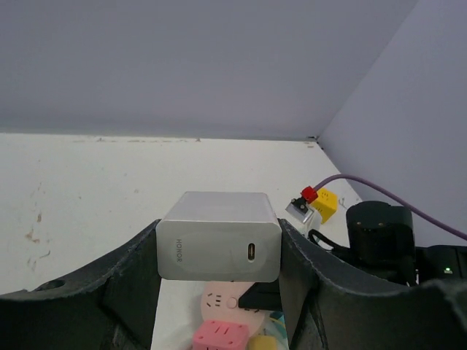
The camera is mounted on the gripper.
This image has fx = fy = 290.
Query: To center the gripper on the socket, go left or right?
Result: left
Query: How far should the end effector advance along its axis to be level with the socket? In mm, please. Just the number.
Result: 57
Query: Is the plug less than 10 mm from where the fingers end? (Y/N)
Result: N
